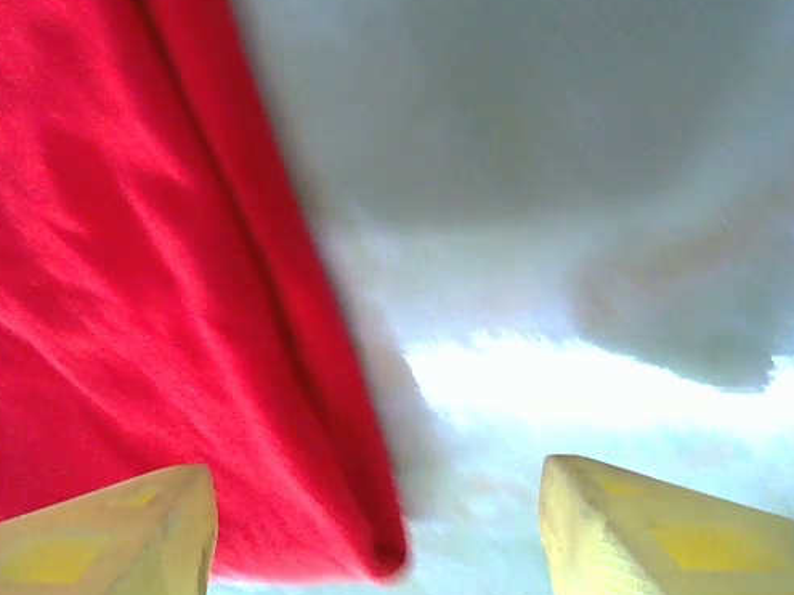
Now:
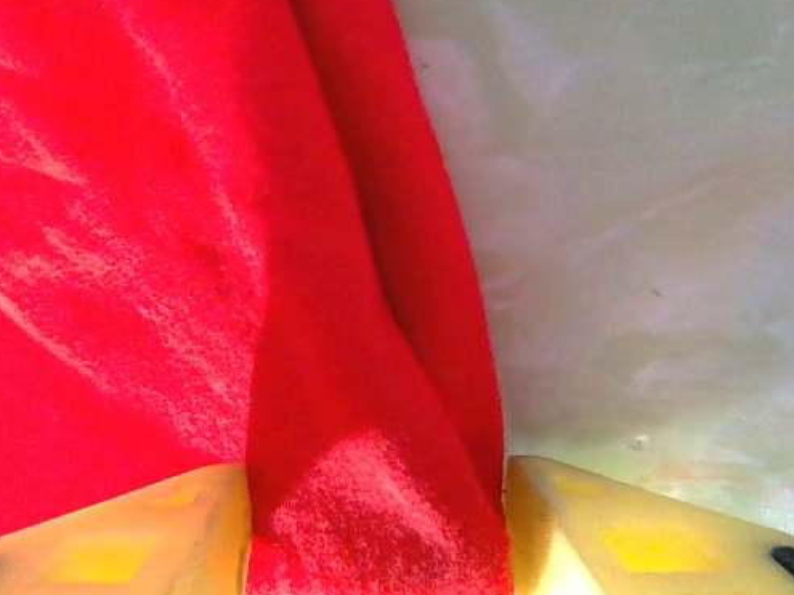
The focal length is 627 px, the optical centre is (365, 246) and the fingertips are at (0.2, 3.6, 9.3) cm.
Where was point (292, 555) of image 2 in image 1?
[255, 540]
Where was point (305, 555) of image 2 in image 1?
[263, 540]
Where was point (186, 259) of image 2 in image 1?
[176, 346]
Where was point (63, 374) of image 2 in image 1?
[97, 415]
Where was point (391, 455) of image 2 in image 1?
[294, 471]
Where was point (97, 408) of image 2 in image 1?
[121, 439]
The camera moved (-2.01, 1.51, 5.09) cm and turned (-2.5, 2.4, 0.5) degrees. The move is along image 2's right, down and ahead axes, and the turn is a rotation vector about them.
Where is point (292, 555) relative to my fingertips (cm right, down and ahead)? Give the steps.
Match in image 1: (255, 540)
Lens distortion: small
Corrected for the turn = (255, 540) rotated by (2.5, -2.4, -0.5) degrees = (233, 511)
Shift in x = 233 - 292 = -59 px
Pixels from centre = 233 - 365 = -132 px
Depth = (focal length · move right - pixels from centre · move ahead) / shift = (627 · (-2.01) - (-132) · 5.09) / (-59) = (-1260.27 - (-671.88)) / (-59) = -588.39 / (-59) = 10.0 cm
Right of the camera = (x - centre x) · depth / focal length = (292 - 365) · 10.0 / 627 = -1.2 cm
Down from the camera = (y - centre y) · depth / focal length = (555 - 246) · 10.0 / 627 = 4.9 cm
From the fingertips = (right, down, depth) - fingertips = (-1.2, 4.9, 10.0) - (0.2, 3.6, 9.3) = (-1.4, 1.3, 0.7) cm
Is that point where the fingertips would close? maybe
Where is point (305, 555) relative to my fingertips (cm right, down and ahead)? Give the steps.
Match in image 1: (263, 540)
Lens distortion: small
Corrected for the turn = (263, 540) rotated by (2.5, -2.4, -0.5) degrees = (241, 510)
Shift in x = 241 - 305 = -64 px
Pixels from centre = 241 - 365 = -124 px
Depth = (focal length · move right - pixels from centre · move ahead) / shift = (627 · (-2.01) - (-124) · 5.09) / (-64) = (-1260.27 - (-631.16)) / (-64) = -629.11 / (-64) = 9.8 cm
Right of the camera = (x - centre x) · depth / focal length = (305 - 365) · 9.8 / 627 = -0.9 cm
Down from the camera = (y - centre y) · depth / focal length = (555 - 246) · 9.8 / 627 = 4.8 cm
From the fingertips = (right, down, depth) - fingertips = (-0.9, 4.8, 9.8) - (0.2, 3.6, 9.3) = (-1.1, 1.2, 0.5) cm
Is that point where the fingertips would close? maybe
